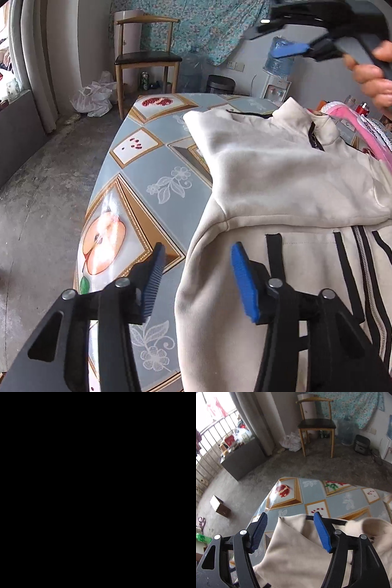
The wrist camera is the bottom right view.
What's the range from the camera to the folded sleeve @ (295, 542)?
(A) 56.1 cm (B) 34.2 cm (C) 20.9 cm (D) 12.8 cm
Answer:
C
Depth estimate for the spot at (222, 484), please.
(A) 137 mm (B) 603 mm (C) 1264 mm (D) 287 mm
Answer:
C
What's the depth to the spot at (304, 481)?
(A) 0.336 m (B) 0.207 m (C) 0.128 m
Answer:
A
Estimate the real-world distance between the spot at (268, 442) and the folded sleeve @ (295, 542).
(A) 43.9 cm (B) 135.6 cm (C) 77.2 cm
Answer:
B
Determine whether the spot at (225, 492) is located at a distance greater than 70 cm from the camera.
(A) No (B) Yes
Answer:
B
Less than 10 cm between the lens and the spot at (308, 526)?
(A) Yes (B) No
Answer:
B
